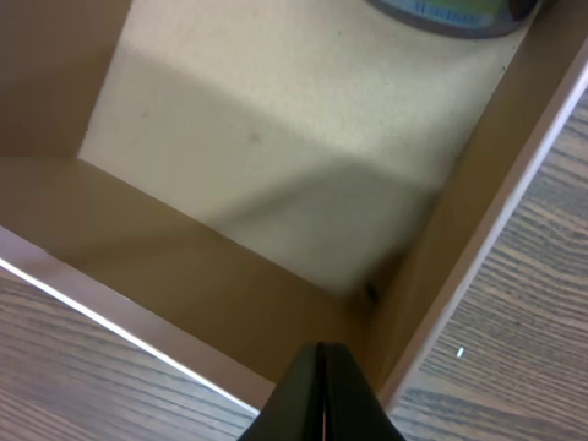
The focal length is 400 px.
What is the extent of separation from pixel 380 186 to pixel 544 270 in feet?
0.279

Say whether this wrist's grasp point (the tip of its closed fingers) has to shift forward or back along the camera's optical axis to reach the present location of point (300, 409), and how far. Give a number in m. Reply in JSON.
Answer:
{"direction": "back", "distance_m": 0.032}

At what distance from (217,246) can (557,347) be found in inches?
6.63

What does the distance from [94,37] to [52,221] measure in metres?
0.101

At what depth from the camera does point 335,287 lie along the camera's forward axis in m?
0.200

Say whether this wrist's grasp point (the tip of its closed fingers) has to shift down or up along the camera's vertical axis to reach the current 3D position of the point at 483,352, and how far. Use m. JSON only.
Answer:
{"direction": "down", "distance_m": 0.030}

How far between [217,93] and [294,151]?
4.9cm

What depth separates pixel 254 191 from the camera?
0.670 ft

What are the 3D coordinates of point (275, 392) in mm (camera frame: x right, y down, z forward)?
(-3, 30, 69)

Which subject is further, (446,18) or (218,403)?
(218,403)

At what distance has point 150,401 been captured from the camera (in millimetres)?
237

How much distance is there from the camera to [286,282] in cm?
18.9

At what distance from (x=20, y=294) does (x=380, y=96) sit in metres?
0.239

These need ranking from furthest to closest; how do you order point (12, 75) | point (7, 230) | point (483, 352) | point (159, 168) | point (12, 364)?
point (12, 364)
point (159, 168)
point (483, 352)
point (12, 75)
point (7, 230)

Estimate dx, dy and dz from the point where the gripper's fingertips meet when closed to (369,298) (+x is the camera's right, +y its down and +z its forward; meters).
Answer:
(0.032, 0.004, 0.101)

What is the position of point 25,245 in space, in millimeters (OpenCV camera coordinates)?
(-81, 8, 125)

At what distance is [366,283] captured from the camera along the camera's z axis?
196 mm

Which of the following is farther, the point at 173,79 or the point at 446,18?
the point at 173,79

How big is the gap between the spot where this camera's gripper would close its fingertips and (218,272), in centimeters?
8.3

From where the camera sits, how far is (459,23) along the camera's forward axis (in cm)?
16.9

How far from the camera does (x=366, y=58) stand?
0.182 metres

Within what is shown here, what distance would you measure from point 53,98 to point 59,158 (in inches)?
1.29

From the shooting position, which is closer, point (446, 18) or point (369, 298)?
point (446, 18)

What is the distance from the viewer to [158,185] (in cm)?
21.6

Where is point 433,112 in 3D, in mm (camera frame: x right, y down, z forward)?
(64, -50, 178)

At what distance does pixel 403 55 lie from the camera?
0.178m

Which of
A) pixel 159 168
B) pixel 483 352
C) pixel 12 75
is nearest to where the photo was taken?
pixel 12 75
